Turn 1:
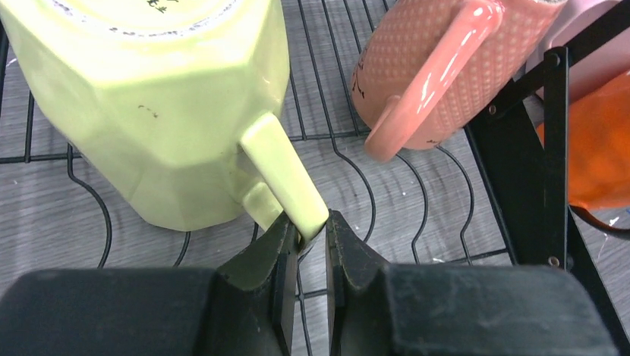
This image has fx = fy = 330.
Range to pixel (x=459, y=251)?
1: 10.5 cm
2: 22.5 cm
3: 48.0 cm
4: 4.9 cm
2
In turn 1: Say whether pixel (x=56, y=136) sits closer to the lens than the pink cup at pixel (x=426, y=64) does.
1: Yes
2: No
2
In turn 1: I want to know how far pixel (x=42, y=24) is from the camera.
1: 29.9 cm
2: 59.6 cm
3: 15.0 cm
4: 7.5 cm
4
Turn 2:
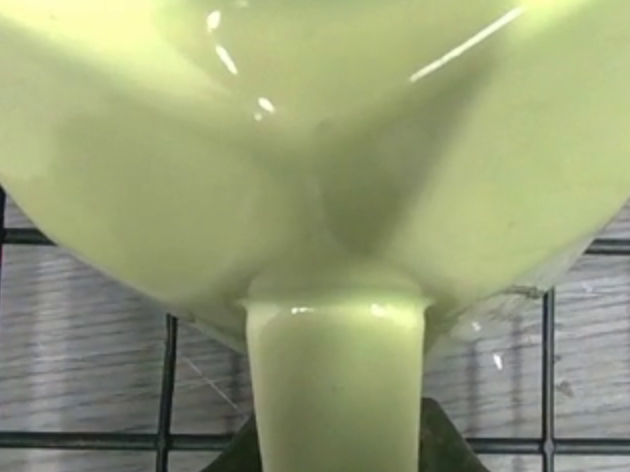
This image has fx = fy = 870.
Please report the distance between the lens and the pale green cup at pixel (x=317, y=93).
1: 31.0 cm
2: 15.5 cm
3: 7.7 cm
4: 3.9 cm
3
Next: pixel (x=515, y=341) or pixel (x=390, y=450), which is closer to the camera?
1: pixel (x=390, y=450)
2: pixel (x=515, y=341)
1
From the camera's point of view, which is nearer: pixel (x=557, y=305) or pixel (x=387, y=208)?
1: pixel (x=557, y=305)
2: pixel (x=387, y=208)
2
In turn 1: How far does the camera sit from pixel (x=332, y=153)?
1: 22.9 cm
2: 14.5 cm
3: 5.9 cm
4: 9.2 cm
1
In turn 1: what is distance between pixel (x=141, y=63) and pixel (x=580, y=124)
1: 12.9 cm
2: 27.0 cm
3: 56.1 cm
2
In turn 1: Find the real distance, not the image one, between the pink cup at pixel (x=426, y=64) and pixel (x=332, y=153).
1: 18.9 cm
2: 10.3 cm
2
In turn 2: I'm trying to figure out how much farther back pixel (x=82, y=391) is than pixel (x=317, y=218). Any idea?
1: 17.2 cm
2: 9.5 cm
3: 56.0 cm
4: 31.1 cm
2
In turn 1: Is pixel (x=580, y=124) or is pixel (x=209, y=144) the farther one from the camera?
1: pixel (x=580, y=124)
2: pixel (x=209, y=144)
1
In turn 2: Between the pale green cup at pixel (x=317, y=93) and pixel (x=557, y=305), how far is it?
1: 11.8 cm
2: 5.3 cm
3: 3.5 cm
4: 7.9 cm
1
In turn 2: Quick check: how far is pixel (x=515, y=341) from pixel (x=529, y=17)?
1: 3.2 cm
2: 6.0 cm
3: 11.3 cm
3
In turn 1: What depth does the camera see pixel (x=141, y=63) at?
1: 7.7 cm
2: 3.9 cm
1
